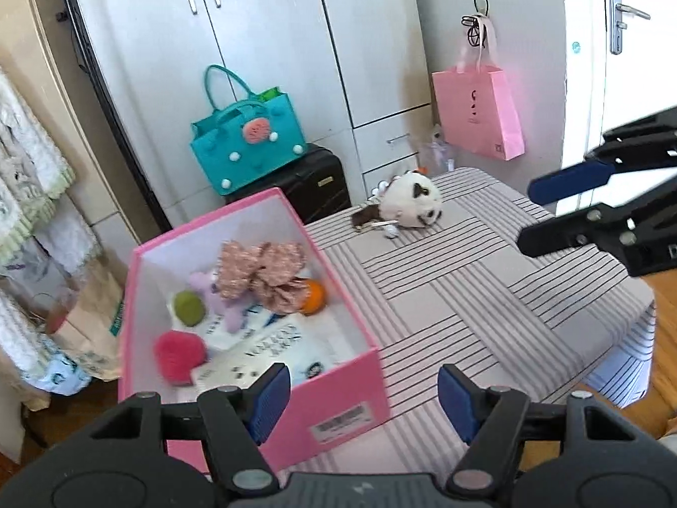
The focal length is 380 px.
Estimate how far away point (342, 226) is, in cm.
55.7
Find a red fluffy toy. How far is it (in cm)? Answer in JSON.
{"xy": [178, 351], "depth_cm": 36.3}
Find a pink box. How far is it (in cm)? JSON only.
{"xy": [163, 263], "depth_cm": 43.6}
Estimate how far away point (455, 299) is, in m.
0.415
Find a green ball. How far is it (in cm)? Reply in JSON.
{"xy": [189, 308], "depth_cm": 43.5}
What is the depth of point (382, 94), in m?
1.219
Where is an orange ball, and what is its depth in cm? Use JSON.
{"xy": [314, 301], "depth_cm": 40.8}
